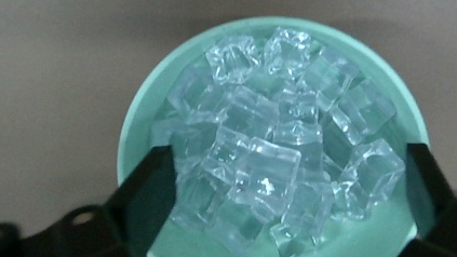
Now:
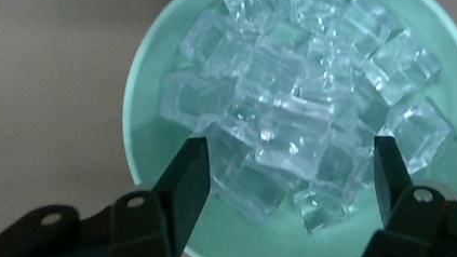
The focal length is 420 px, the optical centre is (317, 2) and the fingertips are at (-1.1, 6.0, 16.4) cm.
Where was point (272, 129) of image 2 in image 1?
[247, 171]
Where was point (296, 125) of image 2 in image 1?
[268, 168]
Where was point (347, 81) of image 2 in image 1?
[313, 126]
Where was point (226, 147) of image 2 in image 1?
[209, 186]
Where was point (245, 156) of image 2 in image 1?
[226, 193]
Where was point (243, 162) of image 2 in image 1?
[224, 199]
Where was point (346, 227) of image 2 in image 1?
[318, 255]
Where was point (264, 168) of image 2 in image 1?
[242, 206]
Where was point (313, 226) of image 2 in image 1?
[287, 255]
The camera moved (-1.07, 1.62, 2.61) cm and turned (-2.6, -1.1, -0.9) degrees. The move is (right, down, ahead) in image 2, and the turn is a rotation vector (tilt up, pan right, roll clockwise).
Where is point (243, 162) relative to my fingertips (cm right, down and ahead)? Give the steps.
In image 1: (224, 199)
Lens distortion: small
Corrected for the turn = (224, 199) rotated by (2.6, 1.1, 0.9) degrees = (231, 174)
Disparity in x = 231 - 243 = -12 px
Pixels from centre = 231 - 317 = -86 px
Depth = (focal length * move right - pixels from centre * move ahead) / disparity = (420 * (-1.07) - (-86) * 2.61) / (-12) = (-449.4 - (-224.46)) / (-12) = -224.94 / (-12) = 18.7 cm
Right of the camera = (x - centre x) * depth / focal length = (243 - 317) * 18.7 / 420 = -3.3 cm
Down from the camera = (y - centre y) * depth / focal length = (162 - 2) * 18.7 / 420 = 7.1 cm
Offset = (right, down, depth) - fingertips = (-3.3, 7.1, 18.7) - (-1.1, 6.0, 16.4) = (-2.2, 1.1, 2.3) cm
Between the fingers? no
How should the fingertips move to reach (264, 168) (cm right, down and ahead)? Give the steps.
In image 1: (242, 206)
Lens distortion: small, but there's too little parallax to triangulate reliably
Depth ≈ 17.9 cm
Right of the camera = (x - centre x) * depth / focal length = (264 - 317) * 17.9 / 420 = -2.3 cm
Down from the camera = (y - centre y) * depth / focal length = (168 - 2) * 17.9 / 420 = 7.1 cm
Offset = (right, down, depth) - fingertips = (-2.3, 7.1, 17.9) - (-1.1, 6.0, 16.4) = (-1.2, 1.1, 1.5) cm
Between the fingers? maybe
